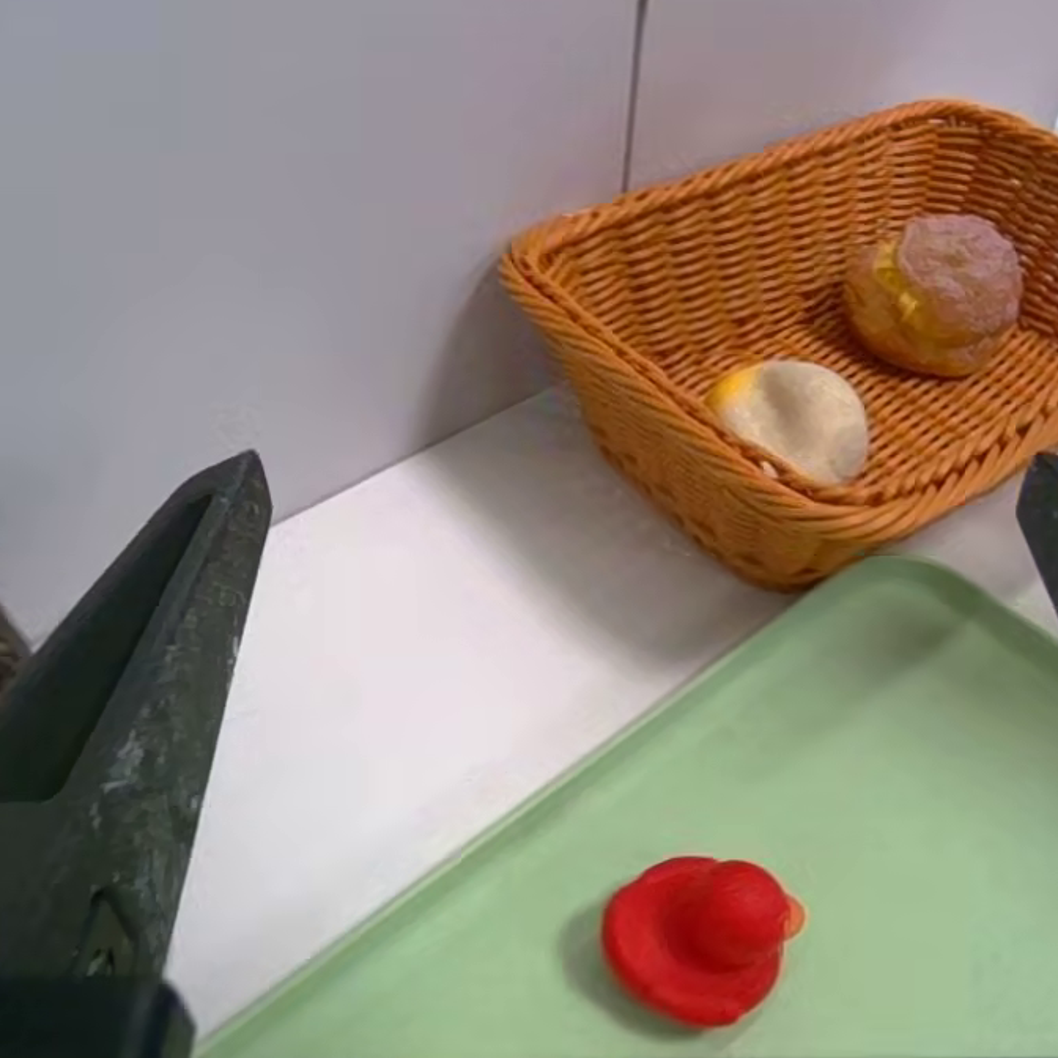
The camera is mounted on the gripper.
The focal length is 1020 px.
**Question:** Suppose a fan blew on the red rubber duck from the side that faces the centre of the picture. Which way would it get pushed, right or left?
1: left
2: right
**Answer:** 2

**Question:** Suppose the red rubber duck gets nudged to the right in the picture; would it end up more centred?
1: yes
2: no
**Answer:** 2

